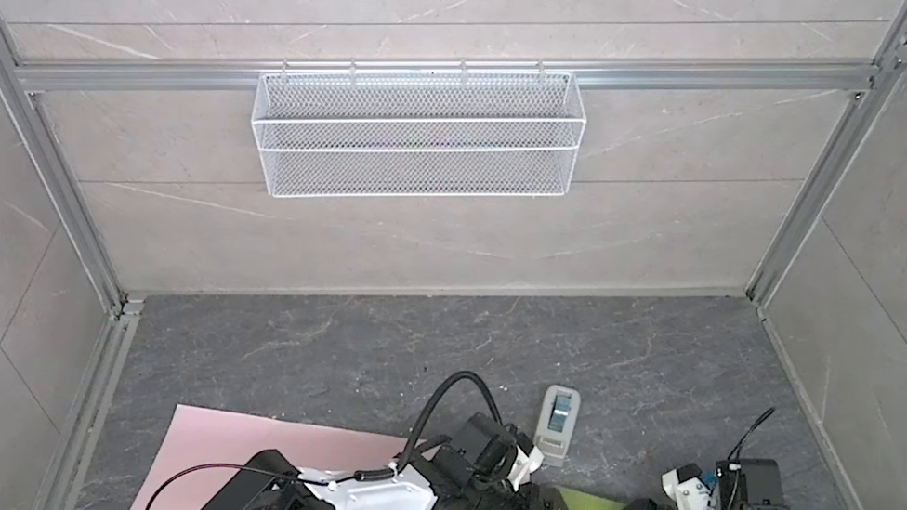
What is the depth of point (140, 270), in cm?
123.2
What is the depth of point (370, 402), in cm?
108.7
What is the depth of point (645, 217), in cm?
113.7
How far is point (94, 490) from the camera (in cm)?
98.6
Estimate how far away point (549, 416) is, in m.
1.01
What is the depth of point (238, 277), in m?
1.24
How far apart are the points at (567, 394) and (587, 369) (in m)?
0.11
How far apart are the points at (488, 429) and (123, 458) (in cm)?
59.3
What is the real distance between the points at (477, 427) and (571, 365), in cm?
43.0
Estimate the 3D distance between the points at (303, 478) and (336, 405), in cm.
52.4
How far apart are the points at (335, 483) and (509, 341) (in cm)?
65.7
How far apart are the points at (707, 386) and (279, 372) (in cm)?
70.2
